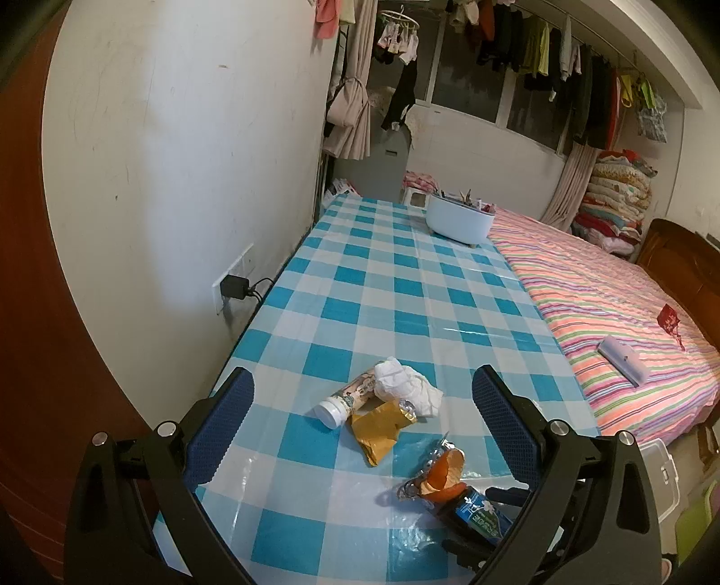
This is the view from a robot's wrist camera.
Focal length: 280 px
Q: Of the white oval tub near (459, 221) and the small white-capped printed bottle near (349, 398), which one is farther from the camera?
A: I'd go with the white oval tub.
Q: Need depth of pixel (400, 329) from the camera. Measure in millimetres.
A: It's about 418 millimetres away.
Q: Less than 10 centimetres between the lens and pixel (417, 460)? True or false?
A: False.
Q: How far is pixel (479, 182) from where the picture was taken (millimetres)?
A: Around 2456 millimetres.
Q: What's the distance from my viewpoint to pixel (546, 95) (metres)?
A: About 1.596 metres from the camera.
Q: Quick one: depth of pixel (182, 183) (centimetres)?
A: 39.3 centimetres.
